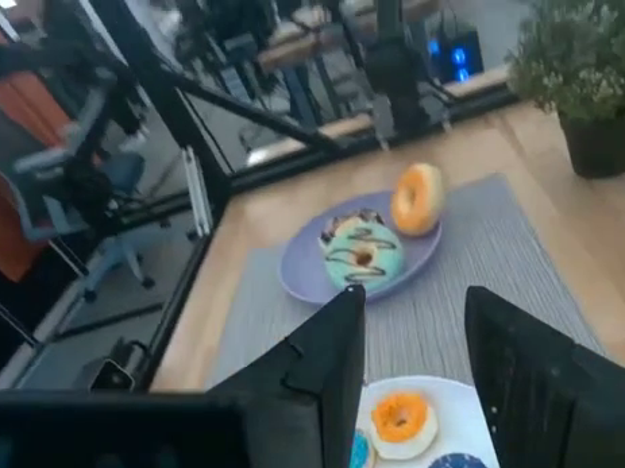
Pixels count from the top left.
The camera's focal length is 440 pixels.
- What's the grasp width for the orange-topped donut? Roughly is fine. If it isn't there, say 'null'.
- approx. 60 millimetres
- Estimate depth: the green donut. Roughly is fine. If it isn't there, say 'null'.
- approx. 458 millimetres
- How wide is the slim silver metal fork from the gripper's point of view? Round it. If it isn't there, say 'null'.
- null
